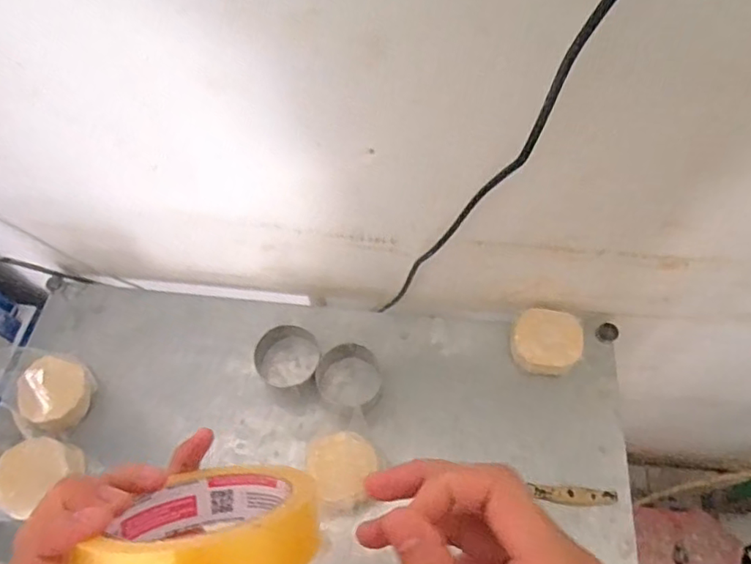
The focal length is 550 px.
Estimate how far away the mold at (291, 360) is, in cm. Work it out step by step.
Opposite edges: (253, 357), (320, 357)
Physical size ≈ 8.8 cm
Apparent size = 320 - 253 = 67 px
Depth = focal length · physical size / apparent size = 550 · 8.8 / 67 = 72.2 cm
